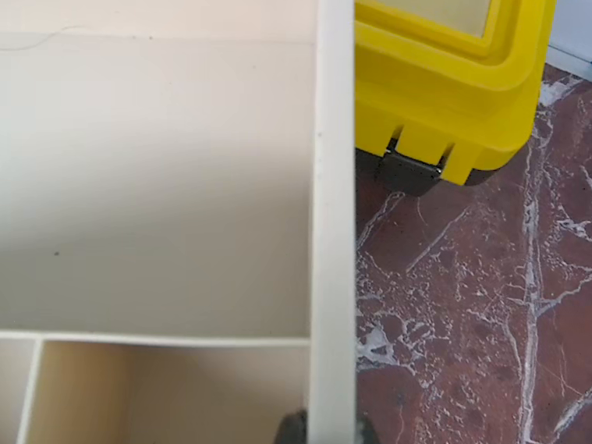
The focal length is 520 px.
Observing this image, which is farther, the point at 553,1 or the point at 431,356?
the point at 431,356

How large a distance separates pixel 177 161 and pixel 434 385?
0.287 m

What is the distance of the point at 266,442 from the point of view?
0.498 feet

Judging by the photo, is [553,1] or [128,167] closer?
[128,167]

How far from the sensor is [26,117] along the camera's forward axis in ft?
0.521

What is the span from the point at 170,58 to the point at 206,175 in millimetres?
37

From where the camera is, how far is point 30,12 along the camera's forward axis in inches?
6.15

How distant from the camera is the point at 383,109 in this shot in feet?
0.802

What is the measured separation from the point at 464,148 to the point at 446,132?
1.3 centimetres

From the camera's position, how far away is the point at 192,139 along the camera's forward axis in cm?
15.5

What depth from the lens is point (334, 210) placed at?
93mm

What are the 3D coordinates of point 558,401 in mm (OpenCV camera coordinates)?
(185, 115, 380)

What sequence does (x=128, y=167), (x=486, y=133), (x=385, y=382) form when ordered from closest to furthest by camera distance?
1. (x=128, y=167)
2. (x=486, y=133)
3. (x=385, y=382)

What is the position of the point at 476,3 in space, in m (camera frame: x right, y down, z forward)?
(0.086, -0.098, 0.236)

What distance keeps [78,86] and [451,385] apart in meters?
0.316

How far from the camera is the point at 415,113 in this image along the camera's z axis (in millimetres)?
244

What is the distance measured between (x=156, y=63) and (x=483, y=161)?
0.168 m

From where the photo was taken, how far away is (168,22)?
155 millimetres

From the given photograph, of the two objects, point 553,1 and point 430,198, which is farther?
point 430,198

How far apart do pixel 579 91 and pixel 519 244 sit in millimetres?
140

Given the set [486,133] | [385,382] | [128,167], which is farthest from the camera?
[385,382]

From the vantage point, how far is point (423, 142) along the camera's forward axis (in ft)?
0.830

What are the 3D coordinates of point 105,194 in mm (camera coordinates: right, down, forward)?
(-54, -8, 154)
